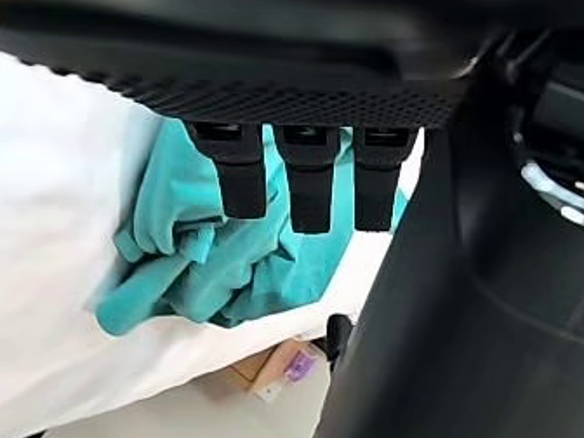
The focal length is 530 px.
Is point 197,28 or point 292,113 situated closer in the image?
point 197,28

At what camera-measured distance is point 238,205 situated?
0.593 feet

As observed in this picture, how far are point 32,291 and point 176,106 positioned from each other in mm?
255

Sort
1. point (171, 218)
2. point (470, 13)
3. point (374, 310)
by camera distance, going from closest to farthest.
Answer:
point (470, 13) < point (374, 310) < point (171, 218)

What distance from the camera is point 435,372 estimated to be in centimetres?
6.2

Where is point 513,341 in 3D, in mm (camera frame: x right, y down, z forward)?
(25, 14, 56)

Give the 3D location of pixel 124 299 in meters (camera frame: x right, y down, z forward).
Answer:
(-0.102, 0.050, 0.343)

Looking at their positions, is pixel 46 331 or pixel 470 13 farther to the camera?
pixel 46 331

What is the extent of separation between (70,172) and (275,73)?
0.222 metres

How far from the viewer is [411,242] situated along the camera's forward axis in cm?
6.7

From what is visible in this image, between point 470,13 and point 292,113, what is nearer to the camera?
point 470,13

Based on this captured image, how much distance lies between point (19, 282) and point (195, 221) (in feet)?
0.299

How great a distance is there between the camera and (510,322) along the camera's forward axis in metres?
0.055

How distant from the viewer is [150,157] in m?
0.299

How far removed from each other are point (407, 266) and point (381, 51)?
1.07 inches

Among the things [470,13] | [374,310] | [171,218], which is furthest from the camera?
[171,218]

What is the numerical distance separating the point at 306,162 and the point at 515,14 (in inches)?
4.07

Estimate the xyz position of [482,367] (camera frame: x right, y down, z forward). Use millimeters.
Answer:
(22, 17, 58)

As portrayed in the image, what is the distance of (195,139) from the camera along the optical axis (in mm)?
142

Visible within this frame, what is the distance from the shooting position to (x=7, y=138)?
0.757 feet

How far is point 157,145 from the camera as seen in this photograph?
0.290 metres

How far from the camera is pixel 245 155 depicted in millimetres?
157

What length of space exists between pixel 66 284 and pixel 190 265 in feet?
0.225
